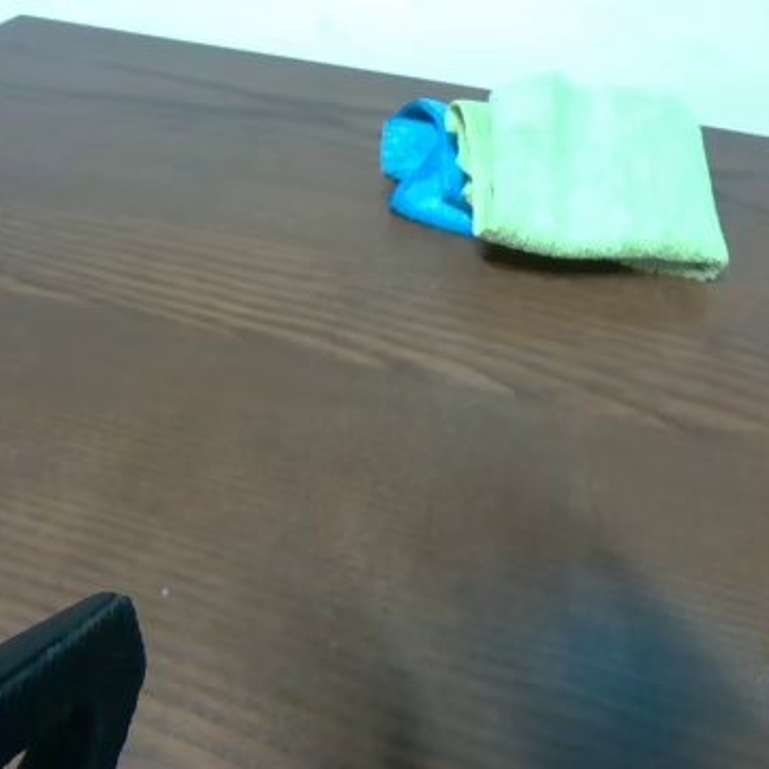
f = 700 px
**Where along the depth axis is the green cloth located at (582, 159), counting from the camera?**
approximately 381 millimetres

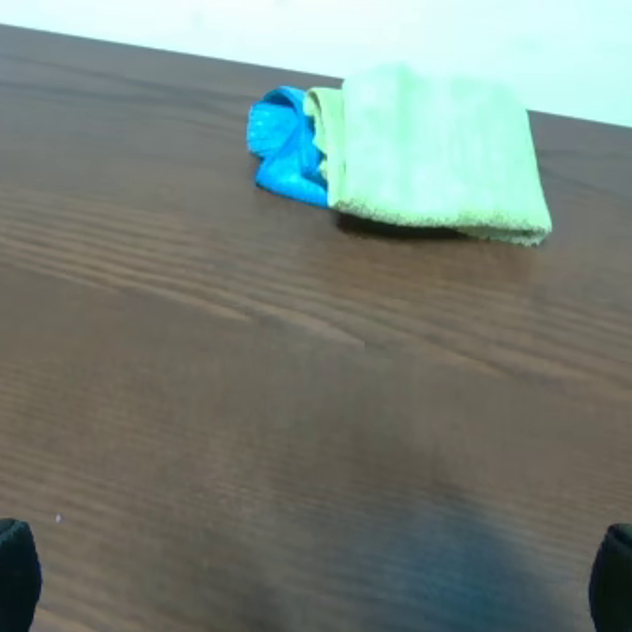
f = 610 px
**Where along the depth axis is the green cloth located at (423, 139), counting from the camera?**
approximately 382 millimetres

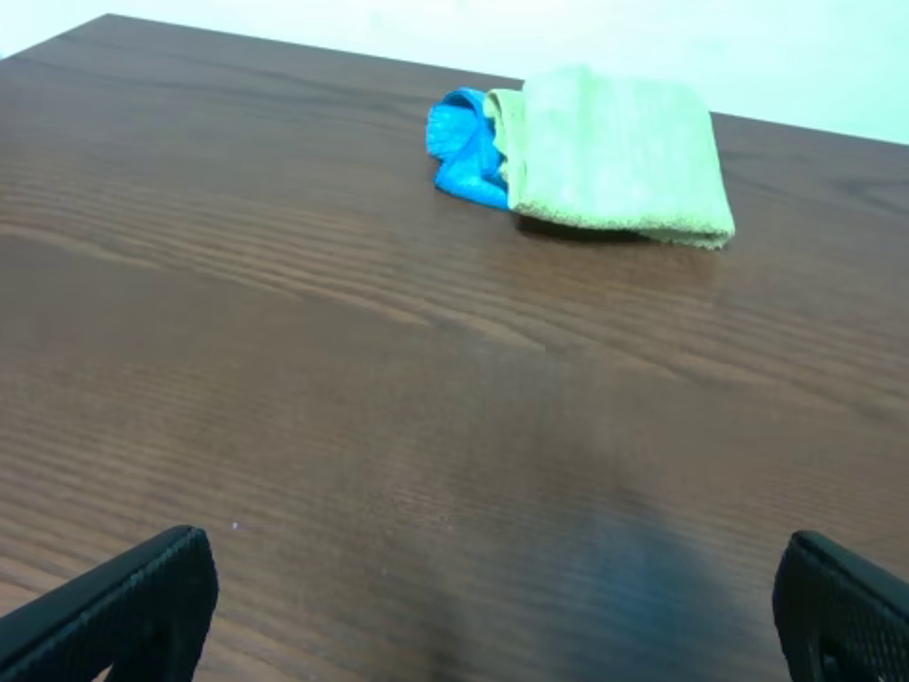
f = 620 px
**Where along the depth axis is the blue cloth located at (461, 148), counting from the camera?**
approximately 425 millimetres

